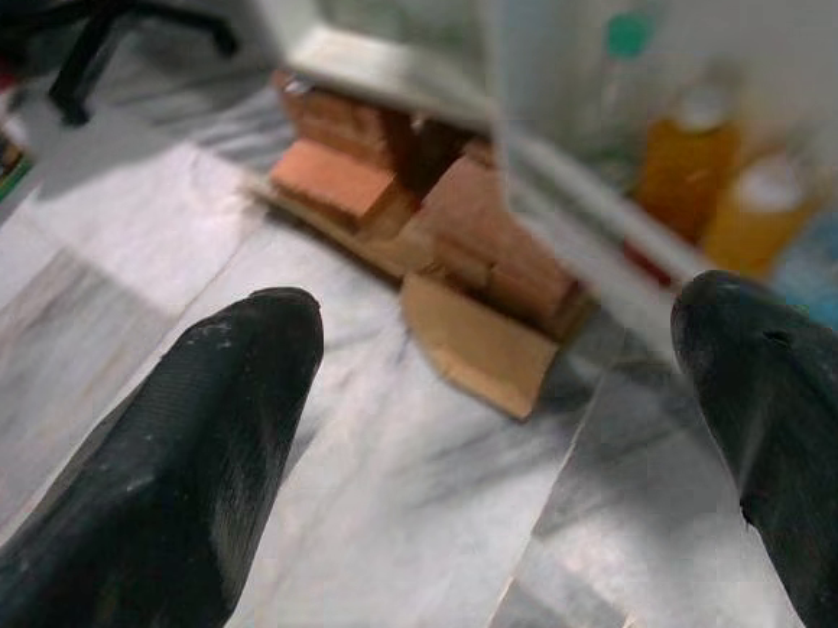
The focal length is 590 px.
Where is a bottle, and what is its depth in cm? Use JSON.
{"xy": [695, 140], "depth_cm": 37.2}
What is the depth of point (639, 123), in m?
0.41
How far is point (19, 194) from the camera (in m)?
1.07
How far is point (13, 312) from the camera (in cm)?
94.6
